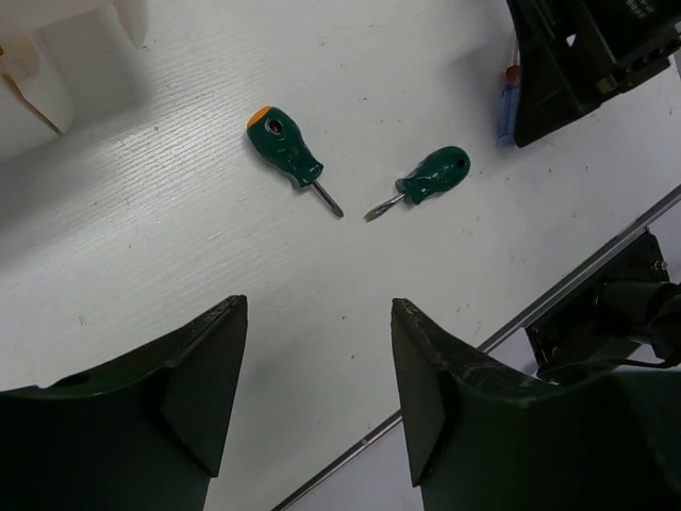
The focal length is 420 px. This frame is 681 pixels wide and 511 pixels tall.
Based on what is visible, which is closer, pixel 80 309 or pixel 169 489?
pixel 169 489

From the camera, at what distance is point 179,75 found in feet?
0.95

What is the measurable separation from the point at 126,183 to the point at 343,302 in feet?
0.60

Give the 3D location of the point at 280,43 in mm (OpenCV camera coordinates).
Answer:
(-39, -162, 312)

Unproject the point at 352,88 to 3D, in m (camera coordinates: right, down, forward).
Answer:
(0.016, -0.137, 0.334)

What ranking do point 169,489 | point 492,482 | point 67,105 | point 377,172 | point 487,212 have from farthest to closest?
point 487,212 > point 377,172 > point 67,105 > point 169,489 > point 492,482

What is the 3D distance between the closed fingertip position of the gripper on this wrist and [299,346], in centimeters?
18.9

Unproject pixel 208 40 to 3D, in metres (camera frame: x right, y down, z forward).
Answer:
(-0.088, -0.155, 0.294)

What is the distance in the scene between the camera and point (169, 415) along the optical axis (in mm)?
83

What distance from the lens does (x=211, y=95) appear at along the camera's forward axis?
29.7 cm

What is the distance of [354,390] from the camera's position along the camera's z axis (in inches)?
13.77

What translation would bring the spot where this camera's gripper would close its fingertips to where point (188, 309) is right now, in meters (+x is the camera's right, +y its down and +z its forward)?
(-0.098, 0.019, 0.150)

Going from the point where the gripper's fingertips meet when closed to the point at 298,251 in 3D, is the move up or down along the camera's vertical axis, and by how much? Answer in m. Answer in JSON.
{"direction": "up", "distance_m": 0.023}

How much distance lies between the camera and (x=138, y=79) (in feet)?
0.92

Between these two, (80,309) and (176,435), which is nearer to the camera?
(176,435)

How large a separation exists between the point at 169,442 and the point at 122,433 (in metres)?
0.02

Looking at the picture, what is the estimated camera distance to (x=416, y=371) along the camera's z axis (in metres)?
0.10

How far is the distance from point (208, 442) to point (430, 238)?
29.3 cm

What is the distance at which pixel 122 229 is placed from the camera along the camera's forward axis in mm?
281

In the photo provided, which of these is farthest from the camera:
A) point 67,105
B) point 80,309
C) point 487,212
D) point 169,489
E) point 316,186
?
point 487,212

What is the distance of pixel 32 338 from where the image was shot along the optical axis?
0.873 ft

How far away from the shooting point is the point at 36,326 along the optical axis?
0.27m

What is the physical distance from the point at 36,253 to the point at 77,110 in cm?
9.6

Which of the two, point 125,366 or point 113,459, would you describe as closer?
point 113,459

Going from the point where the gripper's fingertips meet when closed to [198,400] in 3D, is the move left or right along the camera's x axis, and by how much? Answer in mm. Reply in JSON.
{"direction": "left", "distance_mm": 27}

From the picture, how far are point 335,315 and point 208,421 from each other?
9.28 inches

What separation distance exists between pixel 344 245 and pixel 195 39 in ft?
0.60
